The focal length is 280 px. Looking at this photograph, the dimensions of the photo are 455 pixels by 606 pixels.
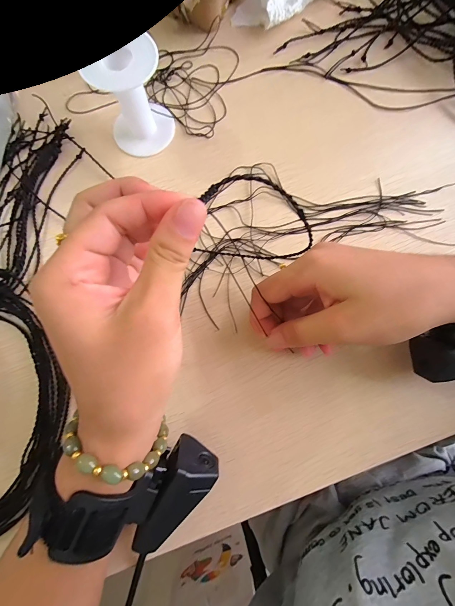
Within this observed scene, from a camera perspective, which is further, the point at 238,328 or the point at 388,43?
the point at 388,43

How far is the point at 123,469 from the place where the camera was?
132mm

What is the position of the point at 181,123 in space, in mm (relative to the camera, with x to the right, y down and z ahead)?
(-43, -171, 270)

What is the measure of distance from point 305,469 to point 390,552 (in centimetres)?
7.4

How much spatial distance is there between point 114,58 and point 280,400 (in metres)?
0.283

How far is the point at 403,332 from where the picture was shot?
0.153 metres

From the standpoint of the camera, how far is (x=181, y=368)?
0.224m

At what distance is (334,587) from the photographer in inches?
7.55

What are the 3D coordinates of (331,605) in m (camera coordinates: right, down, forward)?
(0.068, 0.197, 0.184)

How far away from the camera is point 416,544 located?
0.191 m

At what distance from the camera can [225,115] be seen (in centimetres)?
27.1

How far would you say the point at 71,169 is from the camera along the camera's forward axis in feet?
0.869

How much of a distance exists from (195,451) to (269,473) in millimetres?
67

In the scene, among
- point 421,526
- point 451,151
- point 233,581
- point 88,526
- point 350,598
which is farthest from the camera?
point 233,581

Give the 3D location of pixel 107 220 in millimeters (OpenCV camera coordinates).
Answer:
(-54, -37, 127)

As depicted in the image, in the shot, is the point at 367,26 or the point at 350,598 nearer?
the point at 350,598

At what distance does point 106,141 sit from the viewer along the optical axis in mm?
267

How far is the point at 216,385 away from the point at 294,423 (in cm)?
6.6

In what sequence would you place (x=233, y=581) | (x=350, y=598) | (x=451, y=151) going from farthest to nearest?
(x=233, y=581) > (x=451, y=151) > (x=350, y=598)

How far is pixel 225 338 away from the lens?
232mm

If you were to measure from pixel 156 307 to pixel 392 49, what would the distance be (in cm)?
35.6

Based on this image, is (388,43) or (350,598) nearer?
(350,598)

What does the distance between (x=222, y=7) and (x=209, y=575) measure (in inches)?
40.50
